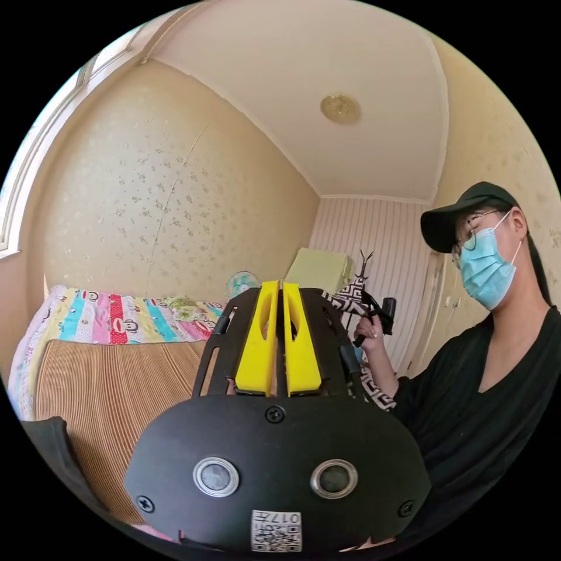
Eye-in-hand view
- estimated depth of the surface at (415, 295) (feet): 7.3
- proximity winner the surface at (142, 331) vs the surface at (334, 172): surface at (142, 331)
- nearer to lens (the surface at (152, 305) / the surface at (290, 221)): surface at (152, 305)
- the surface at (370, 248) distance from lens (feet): 8.7
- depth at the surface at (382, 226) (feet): 8.4
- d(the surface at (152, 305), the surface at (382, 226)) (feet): 11.4
